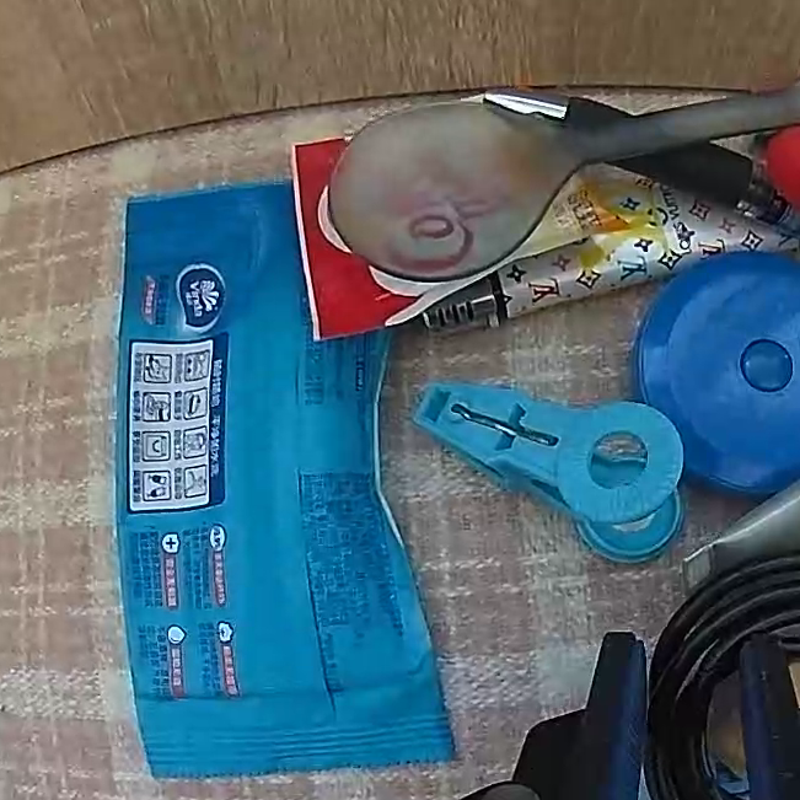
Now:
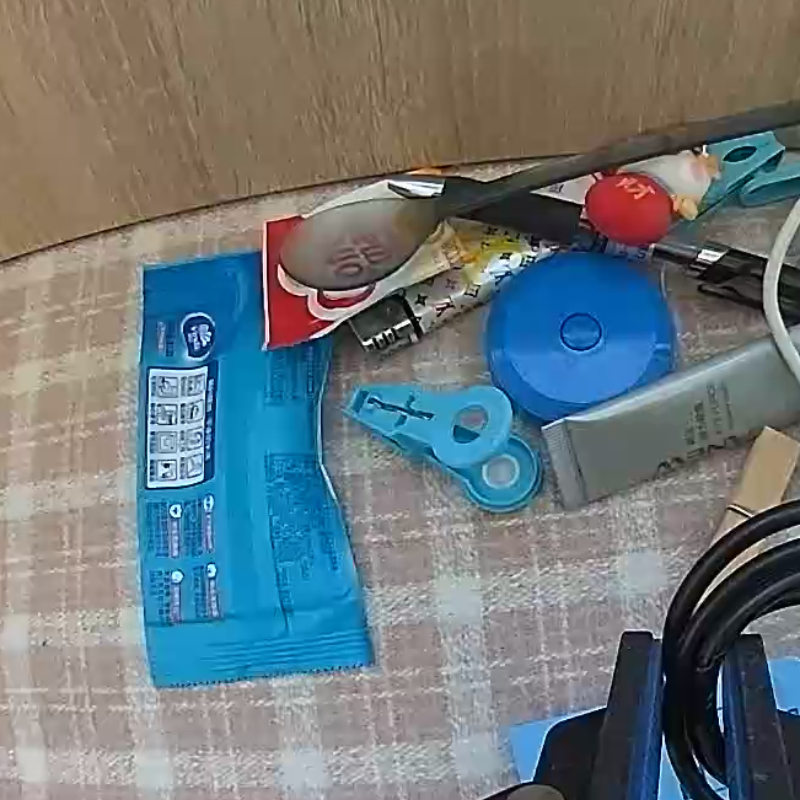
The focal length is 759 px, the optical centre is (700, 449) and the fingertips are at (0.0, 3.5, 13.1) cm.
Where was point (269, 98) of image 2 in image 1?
out of view
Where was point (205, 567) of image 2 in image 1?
[217, 626]
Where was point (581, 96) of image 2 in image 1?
[741, 15]
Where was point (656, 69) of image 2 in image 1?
out of view
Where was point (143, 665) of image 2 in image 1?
[135, 747]
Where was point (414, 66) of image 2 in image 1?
out of view
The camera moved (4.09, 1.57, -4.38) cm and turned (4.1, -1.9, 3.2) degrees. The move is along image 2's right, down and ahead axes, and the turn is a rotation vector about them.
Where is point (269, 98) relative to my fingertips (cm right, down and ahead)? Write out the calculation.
In image 1: out of view, so can't triangulate
Depth by eye: about 16.4 cm
Right of the camera: about -11.6 cm
Down from the camera: about -9.4 cm
Offset = (right, down, depth) - fingertips = (-11.6, -9.4, 16.4) - (0.0, 3.5, 13.1) = (-11.6, -12.9, 3.3) cm
Would the fingertips close on that exact spot? no
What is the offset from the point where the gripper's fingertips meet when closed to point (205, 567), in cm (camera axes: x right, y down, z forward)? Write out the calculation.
In image 1: (217, 626)
Lens distortion: large, but it mostly cancels out here
Without the rotation = (217, 626) rotated by (-4.1, 1.9, -3.2) degrees = (254, 706)
Parallax in y = 706 - 567 = 139 px
Pixels from centre = 706 - 449 = 257 px
Depth = (focal length * move down - pixels from centre * move ahead) / parallax = (759 * 1.57 - 257 * (-4.38)) / 139 = (1191.63 - (-1125.66)) / 139 = 2317.29 / 139 = 16.7 cm
Right of the camera: about -13.0 cm
Down from the camera: about 3.1 cm
Offset = (right, down, depth) - fingertips = (-13.0, 3.1, 16.7) - (0.0, 3.5, 13.1) = (-13.0, -0.4, 3.6) cm
Would the fingertips close on that exact spot? no
